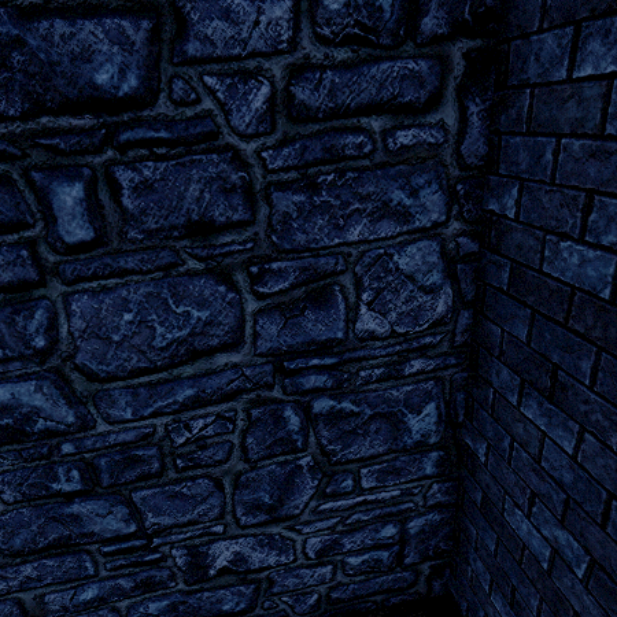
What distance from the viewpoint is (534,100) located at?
192cm

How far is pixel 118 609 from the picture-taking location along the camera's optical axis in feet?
9.67

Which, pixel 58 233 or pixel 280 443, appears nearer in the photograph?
pixel 58 233

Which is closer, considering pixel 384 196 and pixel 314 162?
pixel 314 162

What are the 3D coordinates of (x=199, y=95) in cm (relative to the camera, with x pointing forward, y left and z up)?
(187, 48, 92)

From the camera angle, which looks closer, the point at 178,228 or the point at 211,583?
the point at 178,228

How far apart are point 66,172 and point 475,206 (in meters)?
1.99

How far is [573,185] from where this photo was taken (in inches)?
70.4

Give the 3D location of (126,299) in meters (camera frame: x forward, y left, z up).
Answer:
(2.13, 0.92, 0.04)

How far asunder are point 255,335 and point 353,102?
1233 mm

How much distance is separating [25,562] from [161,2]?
127 inches

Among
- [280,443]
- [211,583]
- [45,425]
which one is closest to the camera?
[45,425]

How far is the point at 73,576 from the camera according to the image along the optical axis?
2.75m

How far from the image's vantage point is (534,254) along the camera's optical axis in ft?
6.75

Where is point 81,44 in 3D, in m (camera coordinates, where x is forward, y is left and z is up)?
(1.70, 0.92, 1.06)

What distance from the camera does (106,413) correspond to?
235 centimetres

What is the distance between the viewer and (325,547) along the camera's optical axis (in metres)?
3.13

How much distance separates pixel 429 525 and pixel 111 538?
2.21 metres

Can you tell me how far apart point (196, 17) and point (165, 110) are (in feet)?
1.24

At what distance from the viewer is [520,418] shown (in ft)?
7.69

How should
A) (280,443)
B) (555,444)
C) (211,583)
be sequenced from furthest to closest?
1. (211,583)
2. (280,443)
3. (555,444)

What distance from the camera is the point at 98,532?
265 centimetres

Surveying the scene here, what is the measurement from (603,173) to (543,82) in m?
0.48
